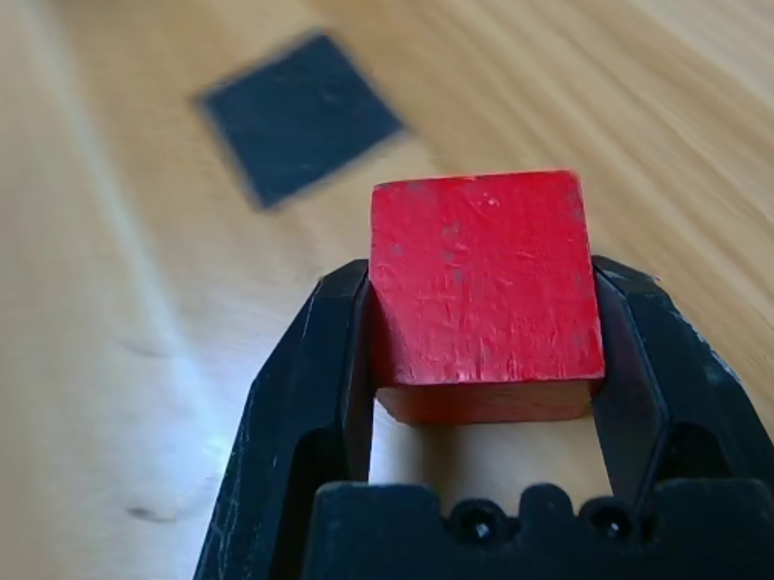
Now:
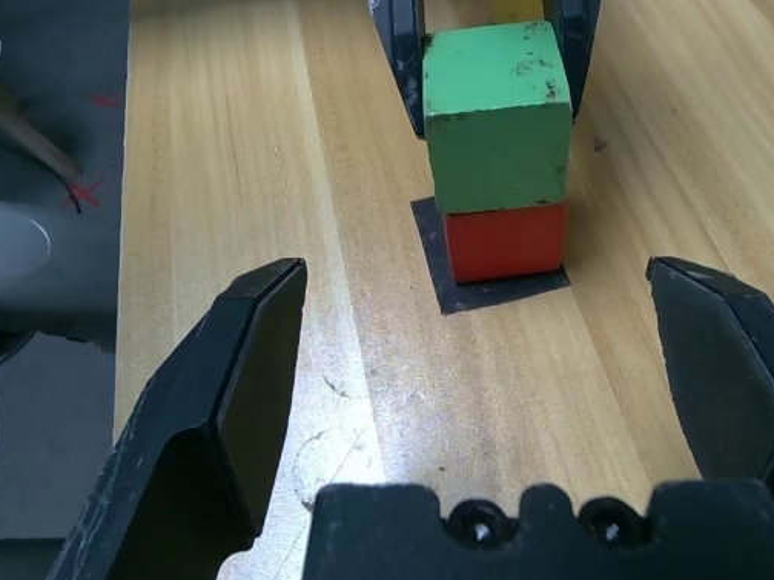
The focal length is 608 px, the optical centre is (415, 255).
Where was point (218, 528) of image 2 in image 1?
on the gripper
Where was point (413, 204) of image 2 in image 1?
[194, 101]
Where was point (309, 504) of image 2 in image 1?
[136, 508]
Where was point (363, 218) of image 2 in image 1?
[132, 135]
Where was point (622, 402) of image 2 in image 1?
hidden
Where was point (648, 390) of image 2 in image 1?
hidden
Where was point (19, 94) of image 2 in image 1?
out of view
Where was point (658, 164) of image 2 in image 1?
out of view
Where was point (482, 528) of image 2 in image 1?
on the gripper
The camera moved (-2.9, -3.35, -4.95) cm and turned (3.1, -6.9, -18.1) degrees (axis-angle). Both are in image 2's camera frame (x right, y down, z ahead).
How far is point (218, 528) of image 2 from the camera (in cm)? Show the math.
Same point in image 1: it moves with the camera, so can't triangulate
Depth ~ 8.7 cm
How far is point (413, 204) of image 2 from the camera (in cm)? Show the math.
Same point in image 1: (194, 101)
Lens distortion: small
Without the rotation = (194, 101) rotated by (-3.1, 6.9, 18.1) degrees = (325, 92)
Shift in y = 92 - 204 = -112 px
Pixels from centre = 92 - 255 = -163 px
Depth = (focal length * move down - pixels from centre * move ahead) / shift = (608 * (-3.35) - (-163) * (-4.95)) / (-112) = (-2036.8 - 806.85) / (-112) = -2843.65 / (-112) = 25.4 cm
